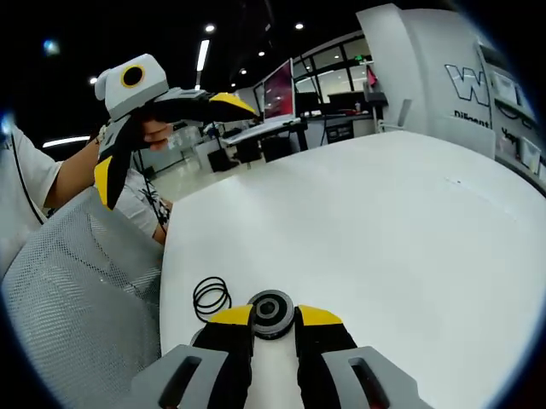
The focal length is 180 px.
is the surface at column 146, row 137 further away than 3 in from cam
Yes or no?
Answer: Yes.
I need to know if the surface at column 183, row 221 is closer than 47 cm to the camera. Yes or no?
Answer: Yes.
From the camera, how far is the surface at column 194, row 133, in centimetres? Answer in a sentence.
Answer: The camera is separated from the surface at column 194, row 133 by 354.7 cm.
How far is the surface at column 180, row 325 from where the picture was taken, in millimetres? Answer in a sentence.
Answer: In this image, the depth of the surface at column 180, row 325 is roughly 148 mm.
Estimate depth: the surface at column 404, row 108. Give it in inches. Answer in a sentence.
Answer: The surface at column 404, row 108 appears at a camera distance of 47.5 in.
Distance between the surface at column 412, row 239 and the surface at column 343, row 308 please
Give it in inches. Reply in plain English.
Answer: Straight-line distance, the surface at column 412, row 239 to the surface at column 343, row 308: 4.8 in.
